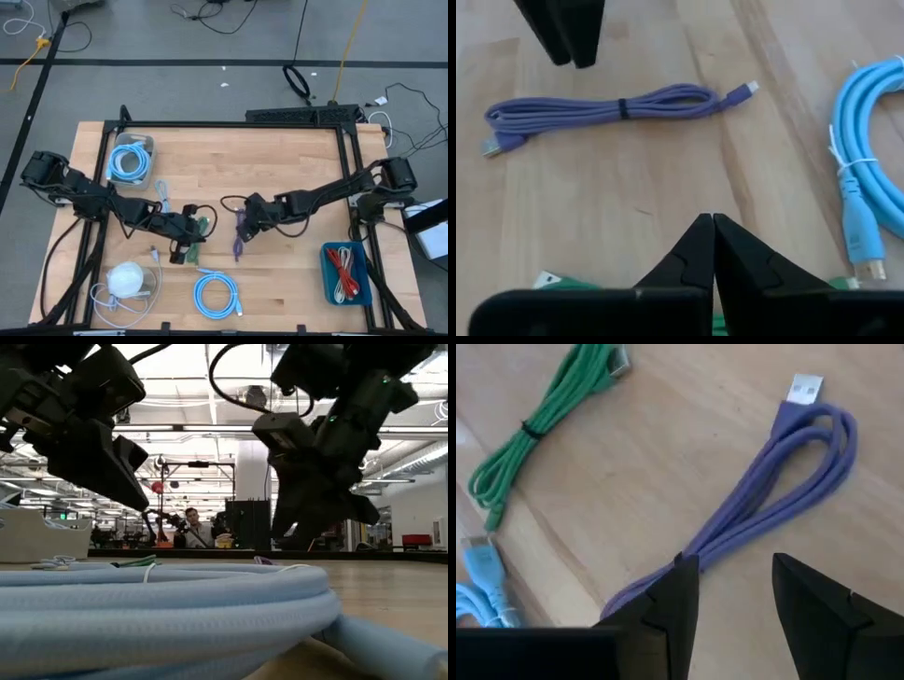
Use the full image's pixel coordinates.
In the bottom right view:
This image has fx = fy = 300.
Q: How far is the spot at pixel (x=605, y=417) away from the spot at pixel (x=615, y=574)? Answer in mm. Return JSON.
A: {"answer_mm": 90}
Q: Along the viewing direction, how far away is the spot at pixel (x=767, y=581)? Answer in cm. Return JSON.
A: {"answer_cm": 13.2}
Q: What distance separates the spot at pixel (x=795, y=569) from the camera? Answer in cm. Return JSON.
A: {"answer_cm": 8.6}
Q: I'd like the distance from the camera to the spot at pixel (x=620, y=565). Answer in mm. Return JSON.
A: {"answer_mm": 176}
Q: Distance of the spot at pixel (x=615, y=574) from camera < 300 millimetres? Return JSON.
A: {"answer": true}
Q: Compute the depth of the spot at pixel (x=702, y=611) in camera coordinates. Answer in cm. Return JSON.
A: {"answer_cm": 14.9}
